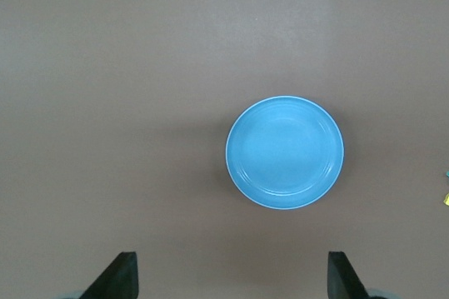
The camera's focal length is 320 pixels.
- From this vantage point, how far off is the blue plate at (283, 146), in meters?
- The camera sees the blue plate at (283, 146) at a depth of 0.555 m.
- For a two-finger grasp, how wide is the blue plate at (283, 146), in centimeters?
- Edge to edge, the blue plate at (283, 146) spans 19.6 cm.
